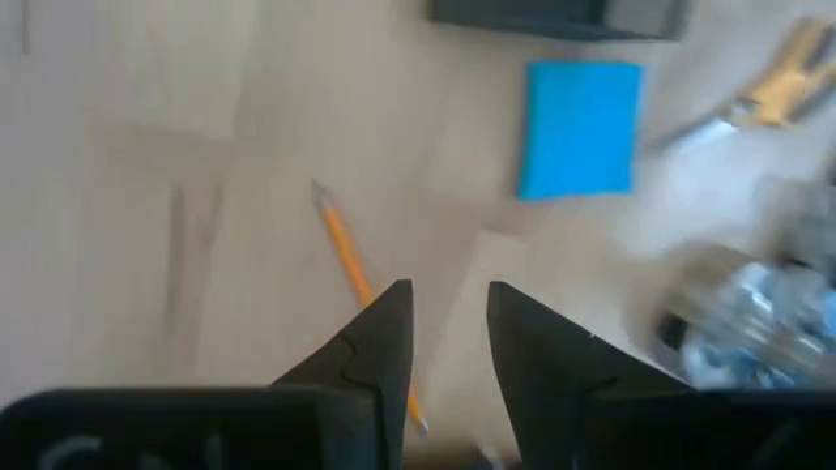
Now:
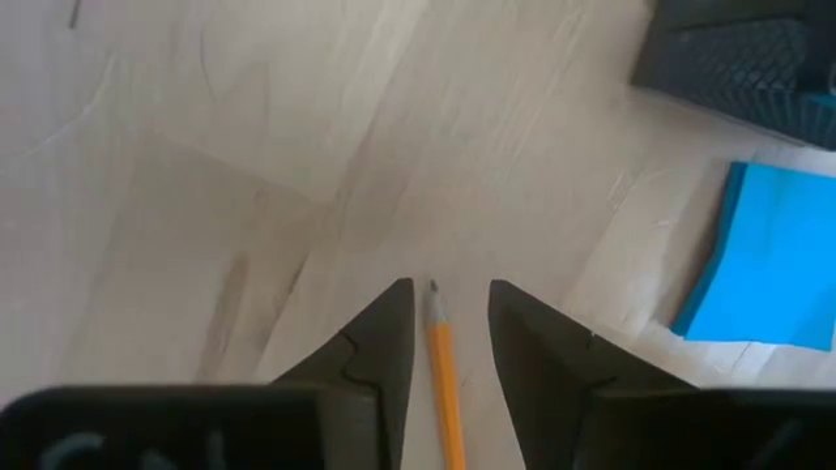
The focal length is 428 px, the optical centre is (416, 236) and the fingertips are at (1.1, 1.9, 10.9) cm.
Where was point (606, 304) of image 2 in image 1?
[460, 185]
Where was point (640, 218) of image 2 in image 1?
[462, 112]
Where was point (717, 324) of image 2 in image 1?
[545, 186]
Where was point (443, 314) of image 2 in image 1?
[331, 206]
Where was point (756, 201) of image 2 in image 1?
[553, 92]
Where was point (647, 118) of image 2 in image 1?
[449, 43]
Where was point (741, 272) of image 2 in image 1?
[552, 145]
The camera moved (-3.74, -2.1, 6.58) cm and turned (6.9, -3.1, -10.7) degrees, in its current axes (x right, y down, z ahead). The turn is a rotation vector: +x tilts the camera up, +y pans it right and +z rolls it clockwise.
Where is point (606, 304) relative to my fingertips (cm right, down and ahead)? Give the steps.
Match in image 1: (460, 185)
Lens distortion: small
With the camera's turn undone = (460, 185) rotated by (-6.9, 3.1, 10.7) degrees = (487, 248)
Shift in x = 487 - 606 = -119 px
Pixels from centre = 487 - 416 = 71 px
Depth = (focal length * move right - pixels from centre * move ahead) / shift = (428 * (-3.74) - 71 * 6.58) / (-119) = (-1600.72 - 467.18) / (-119) = -2067.9 / (-119) = 17.4 cm
Right of the camera = (x - centre x) * depth / focal length = (606 - 416) * 17.4 / 428 = 7.7 cm
Down from the camera = (y - centre y) * depth / focal length = (304 - 236) * 17.4 / 428 = 2.8 cm
Offset = (right, down, depth) - fingertips = (7.7, 2.8, 17.4) - (1.1, 1.9, 10.9) = (6.6, 0.9, 6.5) cm
Between the fingers? no
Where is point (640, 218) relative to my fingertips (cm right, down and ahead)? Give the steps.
Match in image 1: (462, 112)
Lens distortion: small
With the camera's turn undone = (462, 112) rotated by (-6.9, 3.1, 10.7) degrees = (501, 178)
Shift in x = 501 - 640 = -139 px
Pixels from centre = 501 - 416 = 85 px
Depth = (focal length * move right - pixels from centre * move ahead) / shift = (428 * (-3.74) - 85 * 6.58) / (-139) = (-1600.72 - 559.3) / (-139) = -2160.02 / (-139) = 15.5 cm
Right of the camera = (x - centre x) * depth / focal length = (640 - 416) * 15.5 / 428 = 8.1 cm
Down from the camera = (y - centre y) * depth / focal length = (218 - 236) * 15.5 / 428 = -0.7 cm
Offset = (right, down, depth) - fingertips = (8.1, -0.7, 15.5) - (1.1, 1.9, 10.9) = (7.0, -2.6, 4.6) cm
Between the fingers? no
